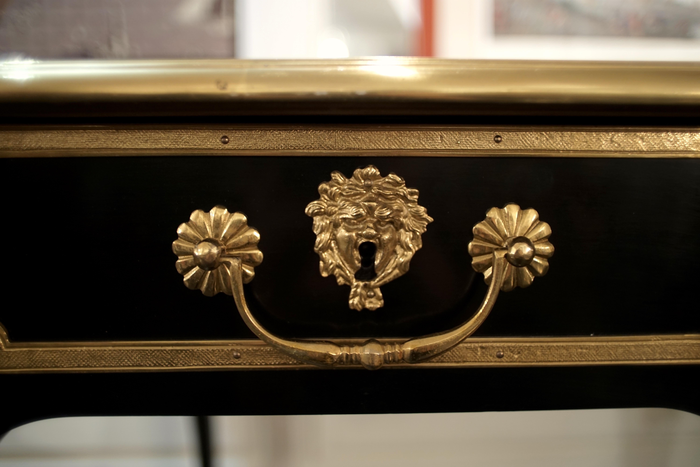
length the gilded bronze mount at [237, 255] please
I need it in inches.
6.6
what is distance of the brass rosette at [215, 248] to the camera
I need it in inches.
7.3
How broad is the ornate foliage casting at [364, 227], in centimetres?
4.9
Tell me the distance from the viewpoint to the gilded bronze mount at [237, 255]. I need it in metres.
0.198
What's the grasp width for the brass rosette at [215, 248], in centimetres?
3.9
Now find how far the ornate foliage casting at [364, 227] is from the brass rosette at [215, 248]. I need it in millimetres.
66
